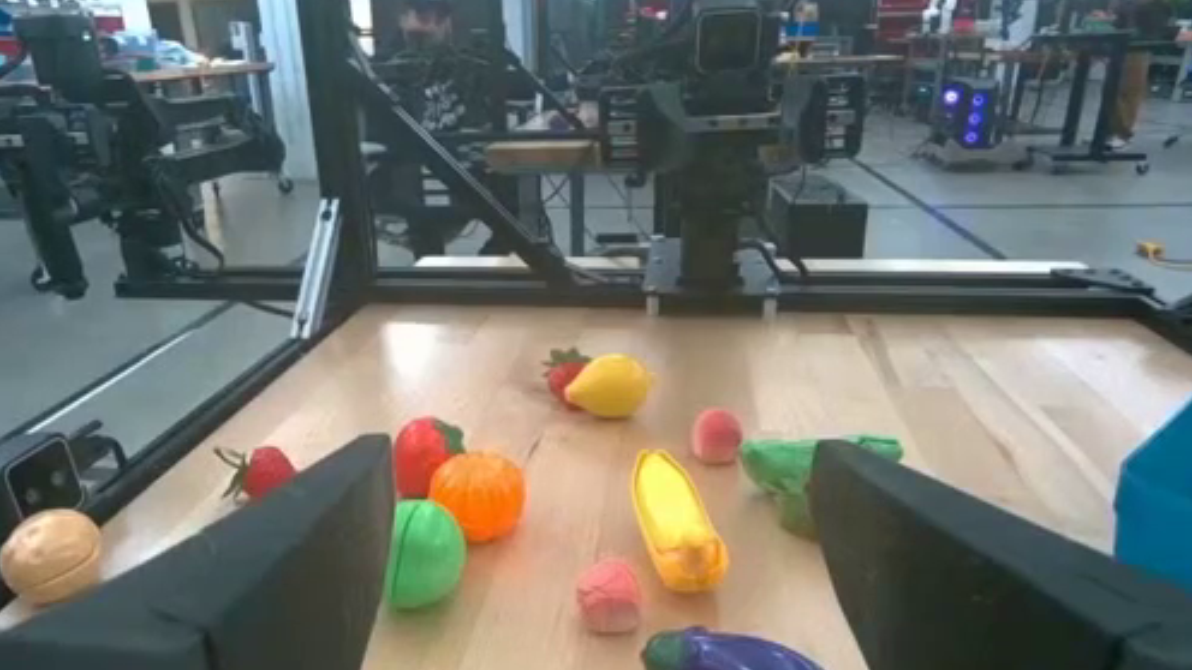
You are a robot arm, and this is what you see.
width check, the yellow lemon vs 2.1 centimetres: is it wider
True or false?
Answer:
True
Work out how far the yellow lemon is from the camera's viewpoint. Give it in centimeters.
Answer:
Looks like 52.9 centimetres.
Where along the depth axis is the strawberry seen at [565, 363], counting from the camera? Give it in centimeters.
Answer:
The strawberry seen at [565, 363] sits about 56.4 centimetres away.
